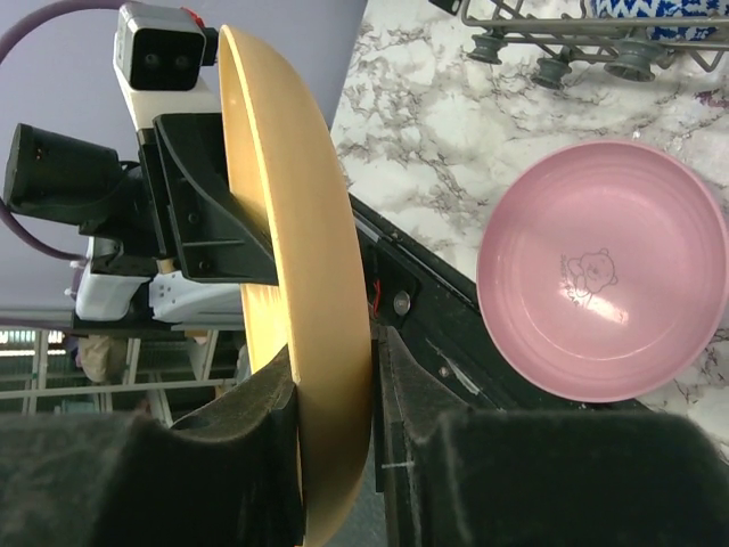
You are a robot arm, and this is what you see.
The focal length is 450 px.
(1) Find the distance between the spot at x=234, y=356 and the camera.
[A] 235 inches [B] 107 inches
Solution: [B]
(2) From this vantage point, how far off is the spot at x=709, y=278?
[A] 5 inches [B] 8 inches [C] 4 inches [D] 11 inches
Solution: [D]
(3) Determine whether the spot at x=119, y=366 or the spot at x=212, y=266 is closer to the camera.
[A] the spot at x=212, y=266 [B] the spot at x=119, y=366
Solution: [A]
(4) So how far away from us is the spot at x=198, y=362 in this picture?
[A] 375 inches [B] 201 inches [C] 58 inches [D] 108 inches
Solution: [D]
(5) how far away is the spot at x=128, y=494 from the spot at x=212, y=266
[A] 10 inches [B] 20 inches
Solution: [A]
